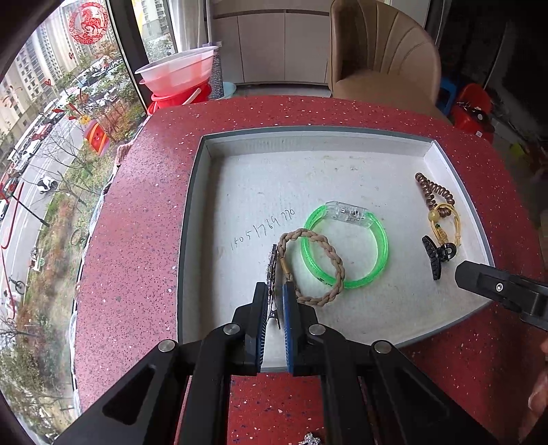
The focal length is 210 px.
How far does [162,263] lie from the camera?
163 millimetres

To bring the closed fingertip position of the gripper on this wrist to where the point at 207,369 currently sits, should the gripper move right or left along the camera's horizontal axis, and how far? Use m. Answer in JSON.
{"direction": "left", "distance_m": 0.022}

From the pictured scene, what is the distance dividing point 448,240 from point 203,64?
3.203ft

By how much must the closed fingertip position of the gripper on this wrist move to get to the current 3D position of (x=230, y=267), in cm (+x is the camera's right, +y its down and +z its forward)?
(-3.5, -0.9, 2.7)

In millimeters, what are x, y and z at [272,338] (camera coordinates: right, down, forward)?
(-3, 72, 134)

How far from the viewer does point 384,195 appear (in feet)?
0.606

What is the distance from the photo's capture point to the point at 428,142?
19.0 cm

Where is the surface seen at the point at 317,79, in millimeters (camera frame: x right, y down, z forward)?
(292, -1099, 1189)

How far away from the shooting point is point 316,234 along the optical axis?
0.160 m

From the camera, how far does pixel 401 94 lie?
54.5 centimetres

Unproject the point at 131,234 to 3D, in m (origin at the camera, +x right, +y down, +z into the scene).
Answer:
(-0.144, 0.001, 0.174)

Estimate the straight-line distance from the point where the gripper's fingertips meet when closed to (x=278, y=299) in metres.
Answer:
0.014

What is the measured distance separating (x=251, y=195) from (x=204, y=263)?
72 millimetres

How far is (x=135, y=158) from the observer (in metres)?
0.224

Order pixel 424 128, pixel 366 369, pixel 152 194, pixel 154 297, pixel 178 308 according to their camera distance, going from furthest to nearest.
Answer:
pixel 424 128, pixel 152 194, pixel 154 297, pixel 178 308, pixel 366 369

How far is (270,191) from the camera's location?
0.188 meters

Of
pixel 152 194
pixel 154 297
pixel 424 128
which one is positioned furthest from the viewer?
pixel 424 128

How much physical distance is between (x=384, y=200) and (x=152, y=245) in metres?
0.222

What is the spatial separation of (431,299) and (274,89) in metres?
1.566

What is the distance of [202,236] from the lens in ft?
0.551

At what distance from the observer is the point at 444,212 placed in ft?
0.549

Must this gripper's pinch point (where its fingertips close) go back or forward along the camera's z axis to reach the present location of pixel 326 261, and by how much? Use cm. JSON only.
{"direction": "forward", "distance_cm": 2.7}

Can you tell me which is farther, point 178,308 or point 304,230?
point 304,230

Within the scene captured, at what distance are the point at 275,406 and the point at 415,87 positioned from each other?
108.2 centimetres

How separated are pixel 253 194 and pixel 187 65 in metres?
0.799

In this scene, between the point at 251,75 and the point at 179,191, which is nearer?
the point at 179,191
